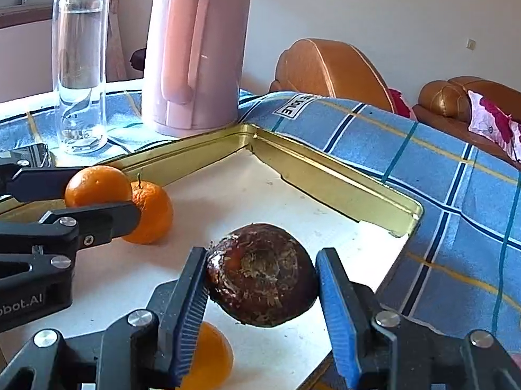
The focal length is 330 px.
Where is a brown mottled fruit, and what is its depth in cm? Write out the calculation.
Position in the image: (261, 274)
Opposite edges: (213, 299), (307, 252)
Apparent size = √((307 - 213)² + (299 - 252)²) = 105 px
True size ≈ 3.6 cm
Depth = focal length · true size / apparent size = 330 · 3.6 / 105 = 11.3 cm
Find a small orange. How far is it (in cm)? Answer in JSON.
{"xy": [152, 200], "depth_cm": 20.8}
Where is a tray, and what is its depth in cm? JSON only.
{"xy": [226, 179], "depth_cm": 30.5}
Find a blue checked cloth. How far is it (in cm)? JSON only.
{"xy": [494, 248], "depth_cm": 25.7}
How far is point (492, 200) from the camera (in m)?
0.291
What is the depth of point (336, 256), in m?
0.106
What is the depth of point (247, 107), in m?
0.485
